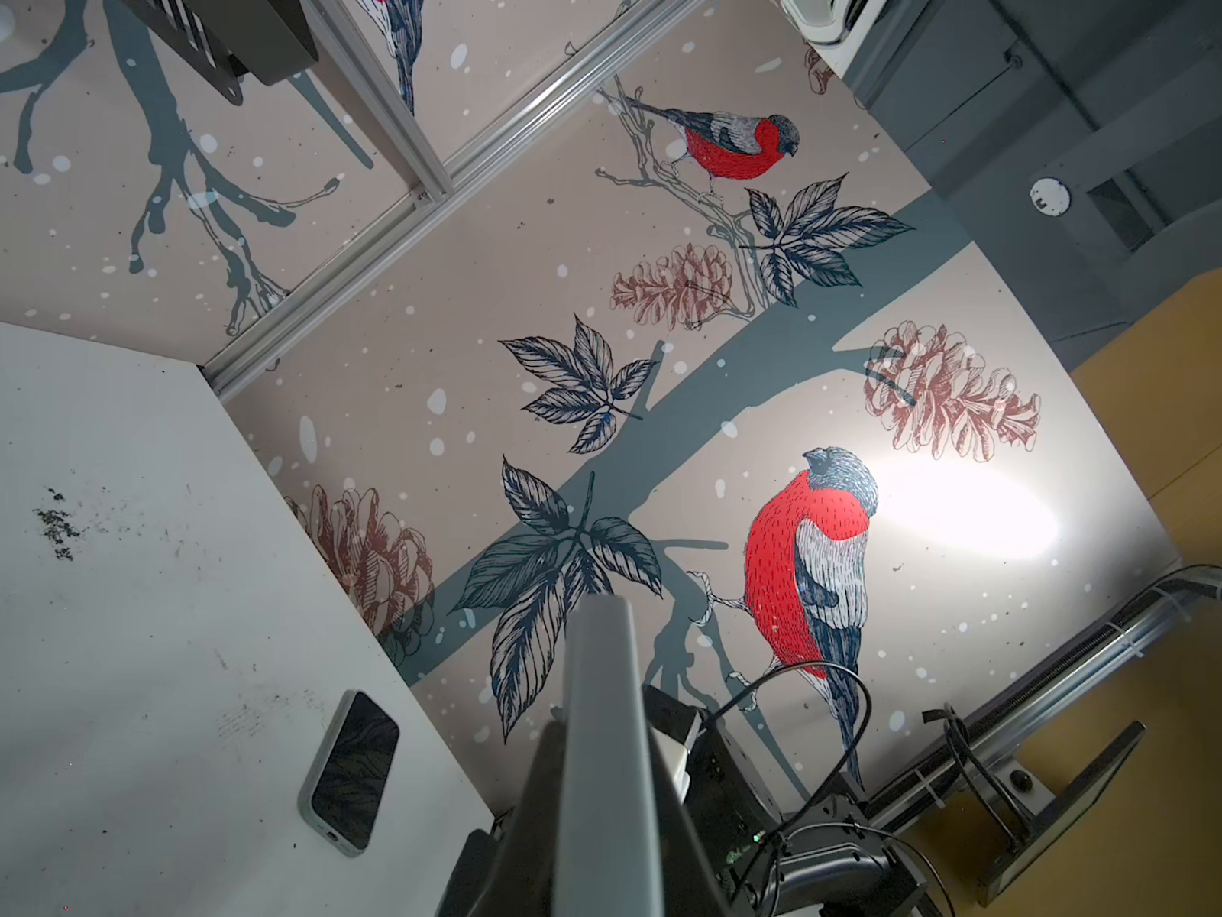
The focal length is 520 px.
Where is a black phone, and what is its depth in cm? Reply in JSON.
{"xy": [344, 788], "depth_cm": 49.4}
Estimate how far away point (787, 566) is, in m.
0.704
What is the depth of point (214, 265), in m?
0.621
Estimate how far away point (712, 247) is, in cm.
71.4
